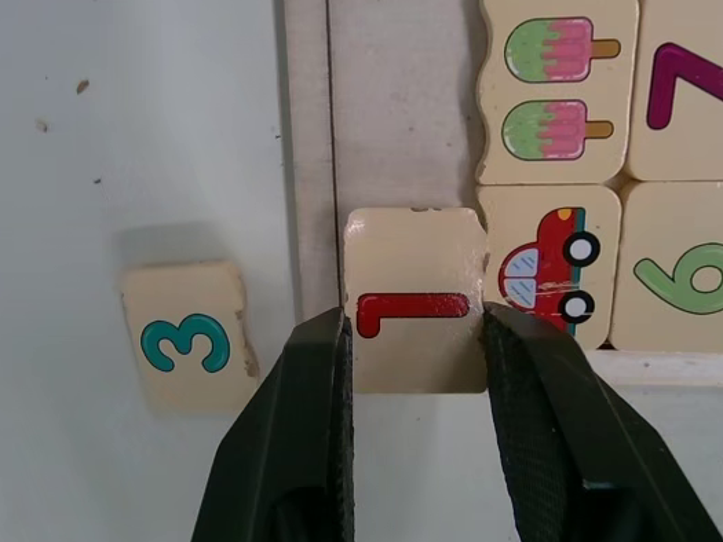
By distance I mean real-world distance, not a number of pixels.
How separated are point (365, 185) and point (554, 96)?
3.9cm

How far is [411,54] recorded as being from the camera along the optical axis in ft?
0.335

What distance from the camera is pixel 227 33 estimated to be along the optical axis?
10.7 centimetres

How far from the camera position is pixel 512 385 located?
3.28 inches

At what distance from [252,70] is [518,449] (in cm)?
8.5

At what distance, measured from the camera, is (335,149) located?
10.9cm

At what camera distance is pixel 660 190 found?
102 millimetres

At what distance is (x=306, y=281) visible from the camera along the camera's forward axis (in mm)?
118

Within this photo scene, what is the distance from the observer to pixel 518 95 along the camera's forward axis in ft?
0.327

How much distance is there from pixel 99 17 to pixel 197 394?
3.29 inches

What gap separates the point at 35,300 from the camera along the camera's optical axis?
127mm

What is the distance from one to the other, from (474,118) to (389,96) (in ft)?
0.056

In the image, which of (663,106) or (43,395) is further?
(43,395)

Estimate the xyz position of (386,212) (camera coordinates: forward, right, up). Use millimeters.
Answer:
(100, 5, 11)

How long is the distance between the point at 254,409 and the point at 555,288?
0.218 ft

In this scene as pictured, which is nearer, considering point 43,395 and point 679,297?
point 679,297

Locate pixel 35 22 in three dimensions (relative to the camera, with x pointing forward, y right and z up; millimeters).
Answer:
(110, -67, 51)

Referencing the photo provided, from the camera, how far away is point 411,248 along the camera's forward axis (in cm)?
9.8

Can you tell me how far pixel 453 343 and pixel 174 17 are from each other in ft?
0.276

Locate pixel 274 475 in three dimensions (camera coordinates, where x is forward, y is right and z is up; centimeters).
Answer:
(6.1, -1.0, -2.3)

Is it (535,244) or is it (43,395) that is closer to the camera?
(535,244)
